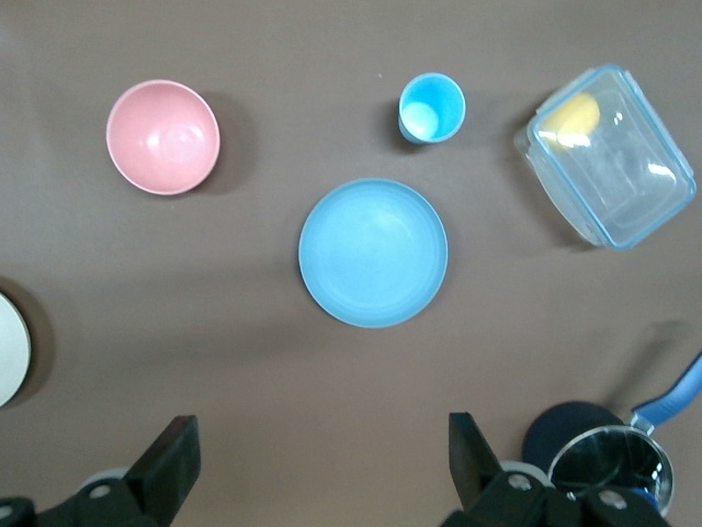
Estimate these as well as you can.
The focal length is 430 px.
How far do I need to slide sideways to line up with the blue plate near (374,246)? 4.4 cm right.
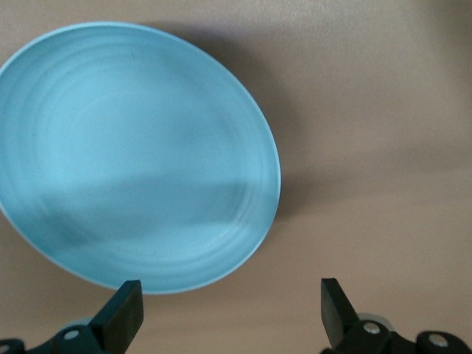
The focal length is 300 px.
How far do I need to slide sideways to line up with the blue plate near (139,173)? 7.5 cm left.
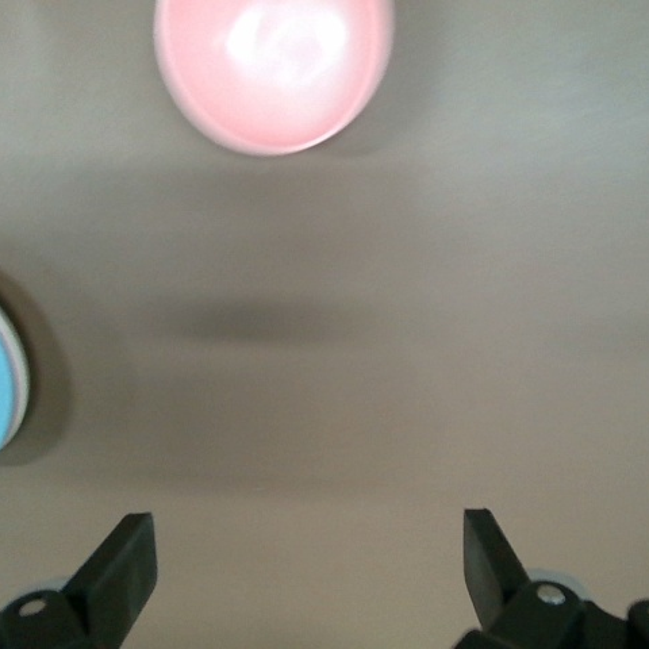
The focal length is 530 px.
How far do I need to slide sideways to line up with the pink plate near (269,75)? 4.0 cm left.
